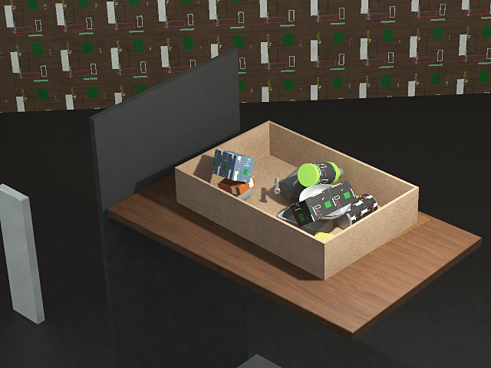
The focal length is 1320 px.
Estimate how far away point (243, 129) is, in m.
6.326
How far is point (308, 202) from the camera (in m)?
3.602
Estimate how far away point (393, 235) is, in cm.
376.5
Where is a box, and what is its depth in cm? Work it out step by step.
Location: (323, 203)
Opposite edges: (318, 192), (328, 214)
Apparent span = sqrt((328 - 318)**2 + (214 - 192)**2) = 24 px
True span ~ 6.6 cm
Distance from the camera = focal length * true span / apparent span = 1320 * 6.6 / 24 = 363.0 cm
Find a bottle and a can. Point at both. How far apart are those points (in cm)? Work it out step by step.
Bottle: pixel (319, 173), depth ~ 380.3 cm
Can: pixel (357, 211), depth ~ 378.4 cm
Difference in the image plane ~ 15.4 cm
Depth difference = 380.3 - 378.4 = 1.9 cm
Total distance = sqrt(difference in the image plane**2 + depth difference**2) = sqrt(15.4**2 + 1.9**2) = 15.5 cm
